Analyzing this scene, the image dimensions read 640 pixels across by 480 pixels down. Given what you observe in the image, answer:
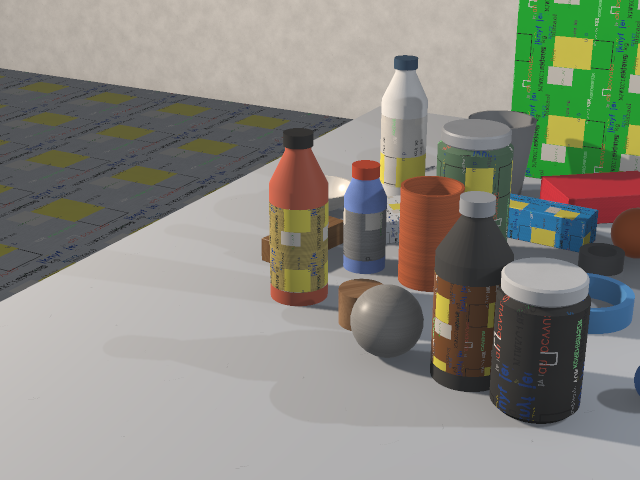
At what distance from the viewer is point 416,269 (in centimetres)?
110.5

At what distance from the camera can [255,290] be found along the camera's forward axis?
1113 millimetres

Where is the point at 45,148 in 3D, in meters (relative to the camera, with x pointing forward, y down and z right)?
(3.683, -0.316, -0.948)

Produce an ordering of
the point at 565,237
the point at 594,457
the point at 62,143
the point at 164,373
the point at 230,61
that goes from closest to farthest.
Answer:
the point at 594,457
the point at 164,373
the point at 565,237
the point at 62,143
the point at 230,61

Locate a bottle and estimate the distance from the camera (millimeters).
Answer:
[365,220], 1129 millimeters

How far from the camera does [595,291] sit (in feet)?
3.584

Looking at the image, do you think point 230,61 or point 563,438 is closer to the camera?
point 563,438

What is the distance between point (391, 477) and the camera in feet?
2.634

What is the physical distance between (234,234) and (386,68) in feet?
8.977

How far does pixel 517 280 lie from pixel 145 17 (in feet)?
12.209

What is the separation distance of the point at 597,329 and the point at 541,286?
0.215 meters

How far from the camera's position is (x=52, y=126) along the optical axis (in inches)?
155.01

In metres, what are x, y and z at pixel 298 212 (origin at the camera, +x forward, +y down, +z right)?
(1.040, -0.027, -0.021)

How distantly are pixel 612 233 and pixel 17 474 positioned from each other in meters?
0.697

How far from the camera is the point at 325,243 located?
3.511 ft

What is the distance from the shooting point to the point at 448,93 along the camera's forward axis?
381.8 centimetres

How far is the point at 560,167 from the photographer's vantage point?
4.695 feet

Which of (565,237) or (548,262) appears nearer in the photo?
(548,262)
